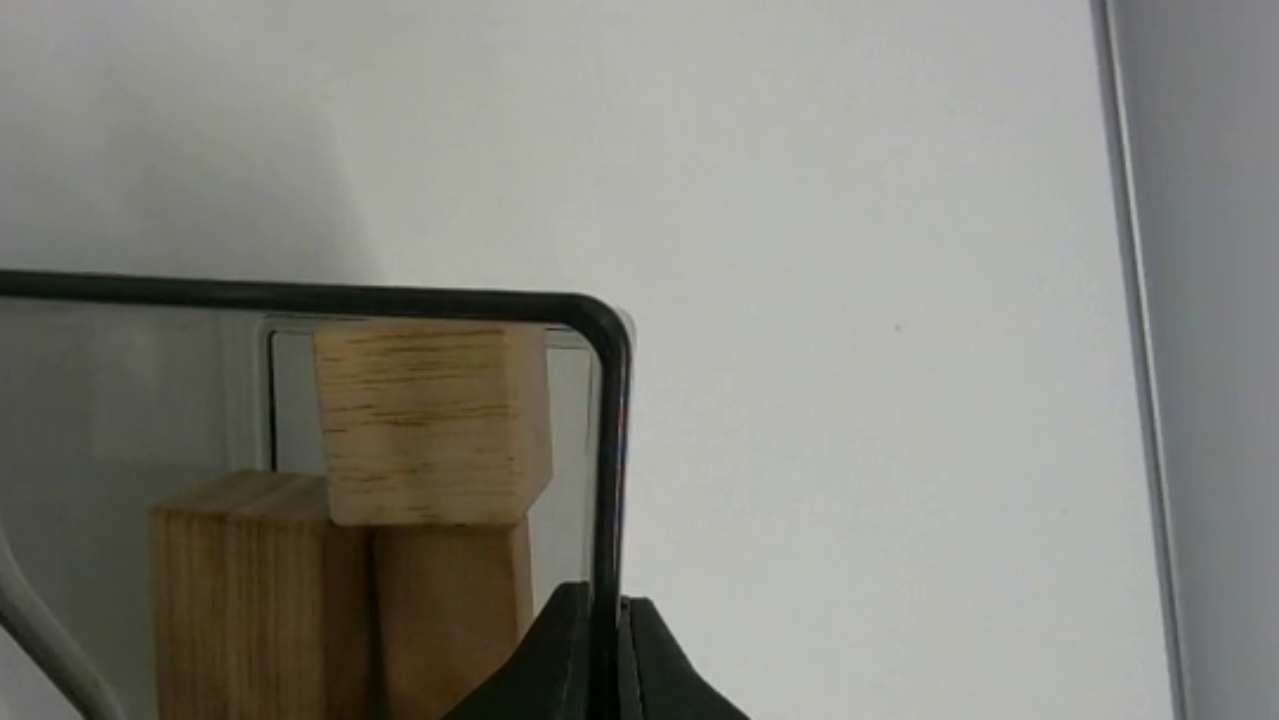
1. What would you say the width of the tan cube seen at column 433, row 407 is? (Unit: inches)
1.2 in
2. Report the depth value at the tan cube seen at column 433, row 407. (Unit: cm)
11.7 cm
